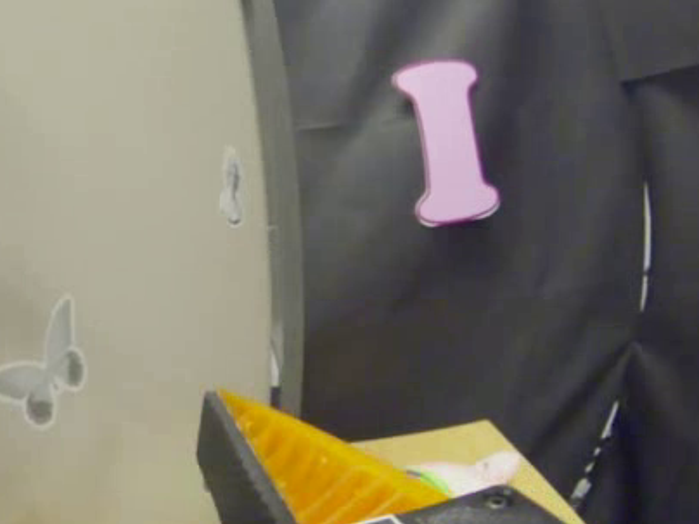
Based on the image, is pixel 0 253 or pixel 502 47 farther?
pixel 502 47

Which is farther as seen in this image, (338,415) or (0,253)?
(338,415)

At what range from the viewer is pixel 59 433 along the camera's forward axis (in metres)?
0.169

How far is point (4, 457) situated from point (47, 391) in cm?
3.0

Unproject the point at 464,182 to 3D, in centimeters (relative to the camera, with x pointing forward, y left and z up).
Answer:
(92.6, -20.2, 13.8)

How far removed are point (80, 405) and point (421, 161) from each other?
813mm

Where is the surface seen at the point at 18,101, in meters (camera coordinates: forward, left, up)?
(0.140, 0.099, 0.057)

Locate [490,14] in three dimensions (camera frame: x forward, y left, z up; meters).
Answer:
(0.902, -0.302, 0.458)

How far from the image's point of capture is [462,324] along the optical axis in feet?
3.210

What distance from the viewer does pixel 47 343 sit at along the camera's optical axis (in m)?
0.160

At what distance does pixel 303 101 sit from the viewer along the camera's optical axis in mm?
897

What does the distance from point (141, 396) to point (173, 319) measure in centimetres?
4.7

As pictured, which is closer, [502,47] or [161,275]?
[161,275]

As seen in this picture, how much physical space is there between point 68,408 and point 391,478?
0.123 m

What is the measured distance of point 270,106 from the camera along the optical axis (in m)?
0.370

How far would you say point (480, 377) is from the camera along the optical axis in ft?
3.292

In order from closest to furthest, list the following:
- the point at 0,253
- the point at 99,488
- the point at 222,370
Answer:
the point at 0,253 < the point at 99,488 < the point at 222,370

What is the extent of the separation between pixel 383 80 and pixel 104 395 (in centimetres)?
82.7

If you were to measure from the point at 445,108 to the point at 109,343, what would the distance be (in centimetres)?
82.0

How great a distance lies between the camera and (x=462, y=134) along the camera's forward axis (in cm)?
91.6

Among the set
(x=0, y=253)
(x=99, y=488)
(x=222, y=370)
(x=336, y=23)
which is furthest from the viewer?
(x=336, y=23)

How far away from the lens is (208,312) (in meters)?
0.291

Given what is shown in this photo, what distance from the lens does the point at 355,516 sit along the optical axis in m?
0.101
